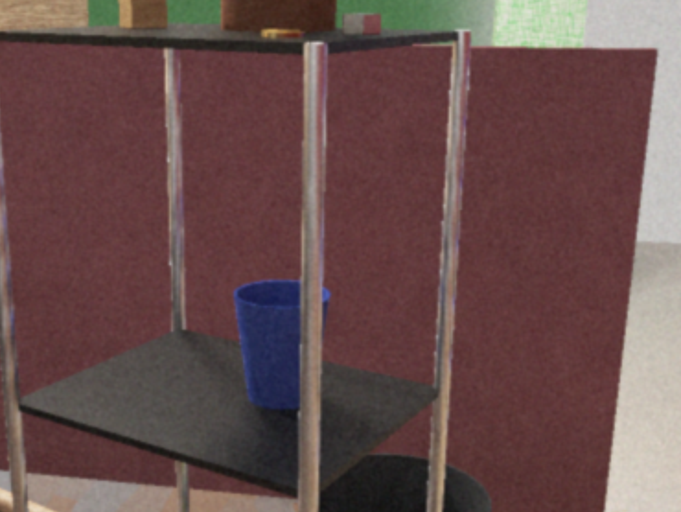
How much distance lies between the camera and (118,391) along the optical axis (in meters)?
0.821

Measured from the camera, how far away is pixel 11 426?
0.792m

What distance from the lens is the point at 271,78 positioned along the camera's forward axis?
4.557 ft

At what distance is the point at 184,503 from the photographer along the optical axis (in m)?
1.024

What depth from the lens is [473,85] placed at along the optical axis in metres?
1.359

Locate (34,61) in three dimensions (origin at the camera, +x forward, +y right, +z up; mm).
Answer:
(1424, -440, 279)

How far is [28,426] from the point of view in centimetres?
157.6

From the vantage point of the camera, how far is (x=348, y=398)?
82.2cm

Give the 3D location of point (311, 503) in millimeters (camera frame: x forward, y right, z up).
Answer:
(660, -19, -165)

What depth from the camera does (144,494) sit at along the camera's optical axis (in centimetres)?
126.2

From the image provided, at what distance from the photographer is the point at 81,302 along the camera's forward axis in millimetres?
1509
